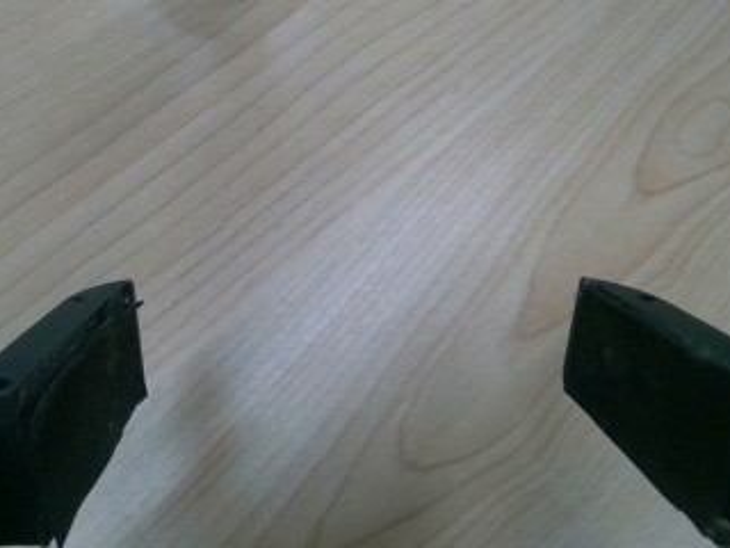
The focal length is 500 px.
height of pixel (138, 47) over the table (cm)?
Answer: 0.0 cm
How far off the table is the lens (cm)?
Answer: 12.2 cm
